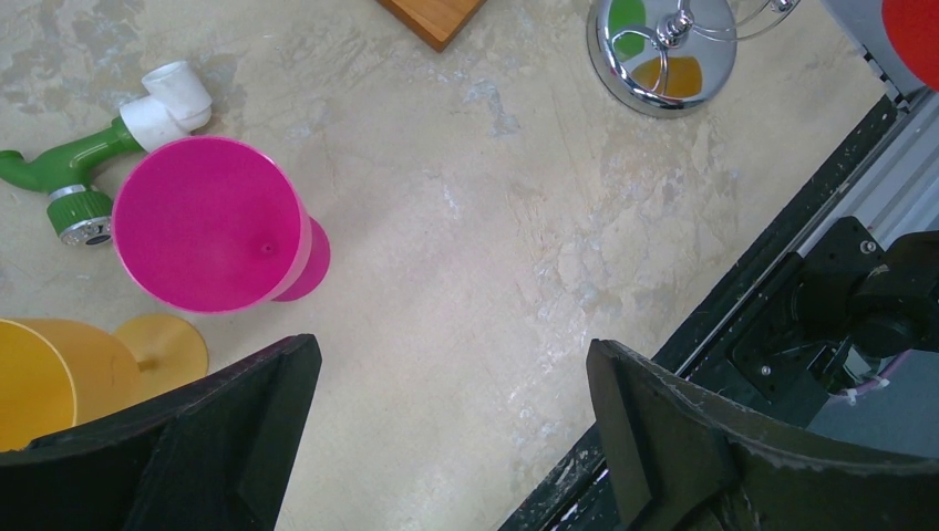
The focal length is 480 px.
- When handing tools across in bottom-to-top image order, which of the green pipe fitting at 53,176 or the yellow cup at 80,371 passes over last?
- The green pipe fitting
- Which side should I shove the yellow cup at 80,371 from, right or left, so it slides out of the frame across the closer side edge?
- Right
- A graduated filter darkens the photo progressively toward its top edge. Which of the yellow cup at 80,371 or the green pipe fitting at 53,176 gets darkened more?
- The green pipe fitting
